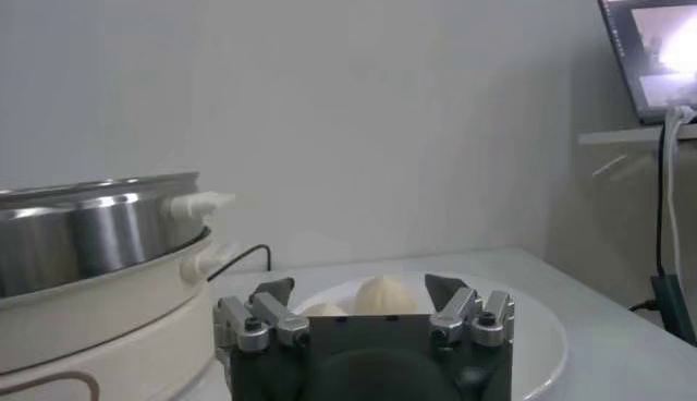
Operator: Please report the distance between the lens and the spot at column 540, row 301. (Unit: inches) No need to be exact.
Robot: Close to 19 in.
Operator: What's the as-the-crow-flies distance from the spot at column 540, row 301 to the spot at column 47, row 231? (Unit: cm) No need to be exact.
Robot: It's about 55 cm.
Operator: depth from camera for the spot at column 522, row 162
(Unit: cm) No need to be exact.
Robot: It's 71 cm away.
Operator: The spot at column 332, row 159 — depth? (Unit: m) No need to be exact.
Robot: That's 0.68 m.
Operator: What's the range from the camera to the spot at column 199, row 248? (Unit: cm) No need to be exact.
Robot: About 37 cm from the camera.
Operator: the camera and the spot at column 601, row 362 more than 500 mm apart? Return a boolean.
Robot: False
